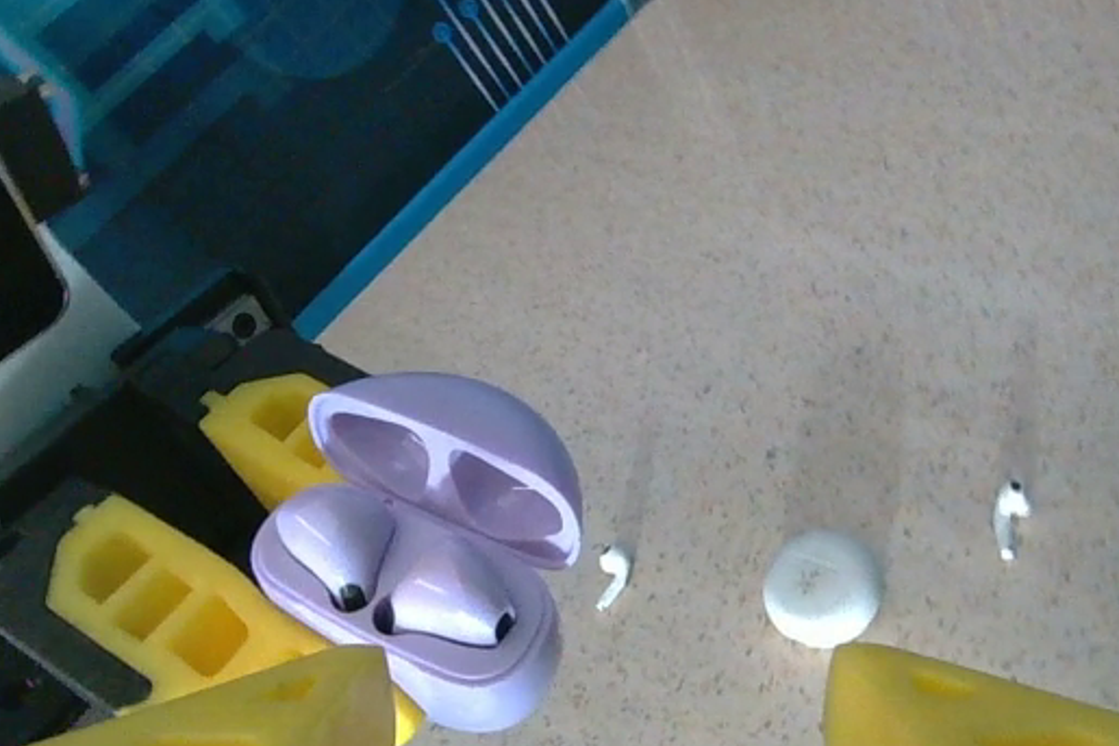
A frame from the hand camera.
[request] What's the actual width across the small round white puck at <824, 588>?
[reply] around 4.7 cm
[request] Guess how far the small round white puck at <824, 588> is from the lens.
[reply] around 34.9 cm
